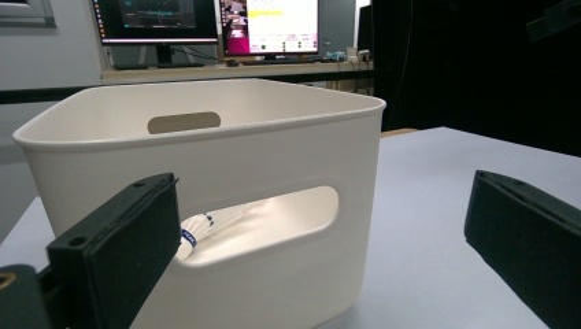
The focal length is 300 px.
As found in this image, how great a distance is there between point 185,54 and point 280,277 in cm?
204.3

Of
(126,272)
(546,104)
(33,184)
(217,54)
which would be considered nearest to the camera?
(126,272)

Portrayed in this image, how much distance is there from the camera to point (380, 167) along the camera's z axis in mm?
483

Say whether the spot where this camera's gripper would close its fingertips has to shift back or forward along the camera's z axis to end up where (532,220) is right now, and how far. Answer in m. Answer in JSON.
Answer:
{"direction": "back", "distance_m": 0.046}

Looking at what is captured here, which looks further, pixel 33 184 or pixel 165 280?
pixel 33 184

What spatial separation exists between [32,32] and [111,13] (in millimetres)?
392

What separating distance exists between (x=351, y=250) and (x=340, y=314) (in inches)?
2.38

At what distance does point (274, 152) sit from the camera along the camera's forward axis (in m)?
0.134

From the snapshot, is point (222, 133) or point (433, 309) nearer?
point (222, 133)

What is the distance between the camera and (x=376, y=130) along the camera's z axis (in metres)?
0.167

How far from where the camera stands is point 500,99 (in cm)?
117.6

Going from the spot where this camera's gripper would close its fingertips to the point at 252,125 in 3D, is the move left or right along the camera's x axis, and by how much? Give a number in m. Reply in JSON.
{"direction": "left", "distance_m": 0.026}

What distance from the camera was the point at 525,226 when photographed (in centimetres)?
6.9

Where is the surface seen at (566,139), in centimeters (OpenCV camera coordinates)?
(91.9, -8.5, 98.6)

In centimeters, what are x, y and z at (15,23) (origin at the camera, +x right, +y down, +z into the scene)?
(-98.1, -50.2, 105.7)

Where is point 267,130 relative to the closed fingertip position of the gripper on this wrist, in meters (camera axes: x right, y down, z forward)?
(-0.020, -0.022, 0.015)

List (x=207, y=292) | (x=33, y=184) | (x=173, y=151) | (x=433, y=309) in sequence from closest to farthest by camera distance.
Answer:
(x=173, y=151) < (x=207, y=292) < (x=433, y=309) < (x=33, y=184)

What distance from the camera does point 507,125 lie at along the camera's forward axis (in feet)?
3.805

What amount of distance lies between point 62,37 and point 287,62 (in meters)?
1.097

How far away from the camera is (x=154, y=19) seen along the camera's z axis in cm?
146.9

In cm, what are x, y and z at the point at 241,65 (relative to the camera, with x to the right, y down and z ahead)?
(-27.4, -55.4, 165.3)

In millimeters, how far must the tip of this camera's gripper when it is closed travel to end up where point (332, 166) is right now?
42

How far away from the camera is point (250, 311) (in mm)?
160

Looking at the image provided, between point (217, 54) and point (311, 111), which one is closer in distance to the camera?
point (311, 111)

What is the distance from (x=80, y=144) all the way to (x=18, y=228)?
344 millimetres

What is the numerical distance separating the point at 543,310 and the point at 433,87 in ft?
5.151

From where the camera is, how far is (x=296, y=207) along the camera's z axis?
0.317 m
